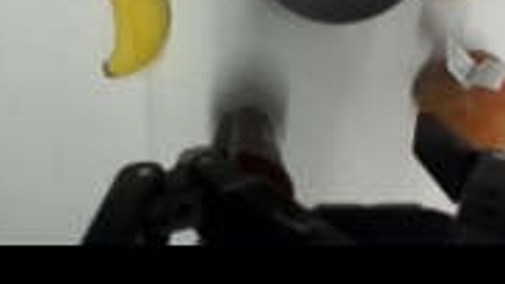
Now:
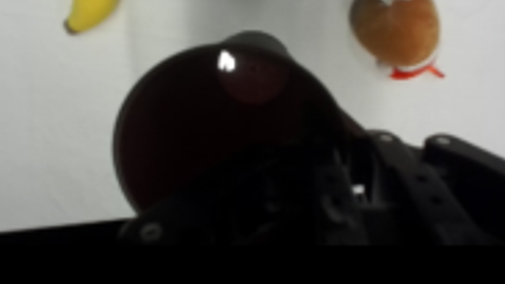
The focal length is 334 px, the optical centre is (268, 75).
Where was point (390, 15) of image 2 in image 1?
[467, 100]
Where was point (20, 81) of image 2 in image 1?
[50, 119]
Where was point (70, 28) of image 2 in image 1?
[108, 71]
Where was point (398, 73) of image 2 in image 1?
hidden
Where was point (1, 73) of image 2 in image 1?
[32, 109]
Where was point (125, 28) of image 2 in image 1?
[164, 77]
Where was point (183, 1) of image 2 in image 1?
[229, 54]
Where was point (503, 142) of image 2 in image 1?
out of view
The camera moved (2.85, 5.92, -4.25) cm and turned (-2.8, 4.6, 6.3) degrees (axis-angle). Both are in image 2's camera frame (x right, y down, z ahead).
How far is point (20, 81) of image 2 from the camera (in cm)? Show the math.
Same point in image 1: (50, 119)
Lens distortion: small
Without the rotation = (50, 119) rotated by (2.8, -4.6, -6.3) degrees = (17, 131)
Parallax in y = 131 - 81 = 50 px
Pixels from centre = 131 - 75 = 56 px
Depth = (focal length × move down - pixels from centre × move ahead) / parallax = (334 × 5.92 - 56 × (-4.25)) / 50 = (1977.28 - (-238)) / 50 = 2215.28 / 50 = 44.3 cm
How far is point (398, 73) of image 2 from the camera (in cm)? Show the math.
Same point in image 1: hidden, so can't triangulate
Depth ≈ 45.6 cm
